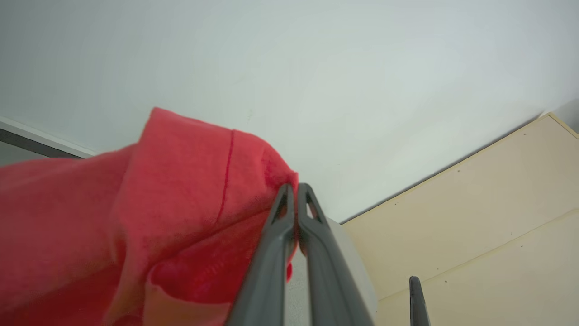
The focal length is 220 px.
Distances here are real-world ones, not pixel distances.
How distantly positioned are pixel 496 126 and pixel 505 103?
119mm

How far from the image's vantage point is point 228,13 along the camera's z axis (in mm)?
439

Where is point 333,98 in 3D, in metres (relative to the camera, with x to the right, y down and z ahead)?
(0.143, -0.243, 0.714)

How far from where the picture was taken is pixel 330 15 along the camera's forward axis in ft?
1.671

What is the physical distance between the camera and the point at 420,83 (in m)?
0.793

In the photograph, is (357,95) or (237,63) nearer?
(237,63)

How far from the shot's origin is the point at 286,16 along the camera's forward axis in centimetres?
48.0

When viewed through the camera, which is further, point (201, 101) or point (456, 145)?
point (456, 145)

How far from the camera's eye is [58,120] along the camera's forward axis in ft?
1.567

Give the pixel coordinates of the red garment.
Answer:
(135, 203)

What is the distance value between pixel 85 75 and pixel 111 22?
5.10 inches

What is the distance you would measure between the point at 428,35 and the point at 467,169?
0.910 meters

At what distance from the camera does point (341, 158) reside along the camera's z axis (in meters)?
1.000

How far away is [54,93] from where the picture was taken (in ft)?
1.421

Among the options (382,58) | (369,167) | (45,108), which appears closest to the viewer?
(45,108)

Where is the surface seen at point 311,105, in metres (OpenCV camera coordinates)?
(0.072, -0.215, 0.706)

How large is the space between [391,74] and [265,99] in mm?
429

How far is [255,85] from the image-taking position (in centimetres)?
58.5
